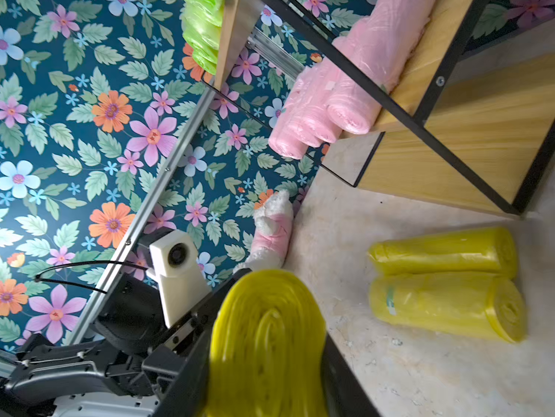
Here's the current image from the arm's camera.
Is the point at column 8, row 197 in excess of 30 cm from the lens? Answer yes or no. Answer: Yes.
So how far away from us is the point at column 236, row 300 in this picture? I need it in centimeters. A rough figure will do. Answer: 8
Need to know how much deeper the point at column 7, row 314 is than the point at column 372, row 217. I need it in centimeters. A rough figure will do. Answer: 8
Compare the point at column 549, row 374 with the point at column 199, row 82: which one is closer to the camera? Answer: point at column 549, row 374
Report the depth value at the point at column 274, row 240. I need it in centimeters. A rough figure will do. Answer: 65
Give the 3D distance separating the point at column 372, row 217 and the point at column 7, row 314. I need it in centimeters. A rough figure will do. Answer: 85
